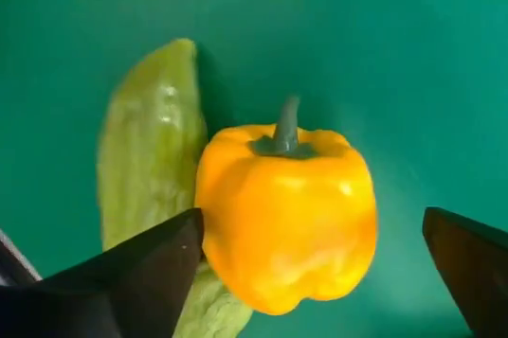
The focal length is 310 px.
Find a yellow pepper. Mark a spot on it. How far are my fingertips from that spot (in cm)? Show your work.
Where the fingertips would meet: at (316, 221), depth ≈ 10.9 cm
Yellow pepper: at (285, 194), depth ≈ 9.7 cm
Ahead = object depth - fingertip depth = 9.7 - 10.9 = -1.2 cm
Right of the fingertips ≈ -1.1 cm
Down from the fingertips ≈ -1.0 cm
Straight-line distance = √(ahead² + right² + down²) = √((-1.2)² + (-1.1)² + (-1.0)²) = 1.9 cm
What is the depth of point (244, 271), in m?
0.099
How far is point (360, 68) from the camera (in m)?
0.161
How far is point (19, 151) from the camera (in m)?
0.181
